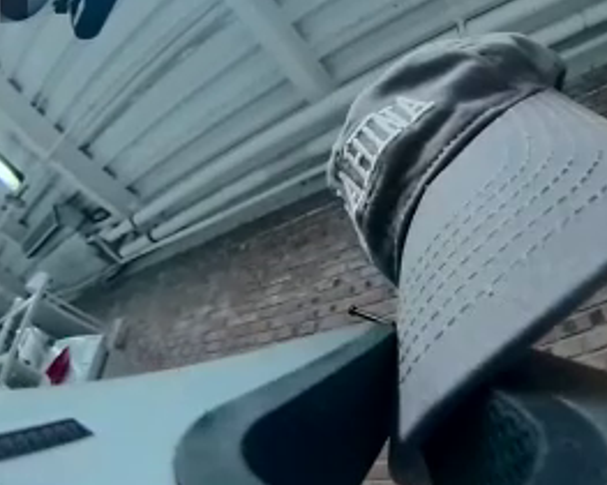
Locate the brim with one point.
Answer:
(511,229)
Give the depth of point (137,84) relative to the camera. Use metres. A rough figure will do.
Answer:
Maybe 1.9 m.
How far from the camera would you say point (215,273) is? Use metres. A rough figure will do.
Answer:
2.2 m, roughly.
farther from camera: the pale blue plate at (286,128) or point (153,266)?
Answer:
This photo doesn't show any pale blue plate.
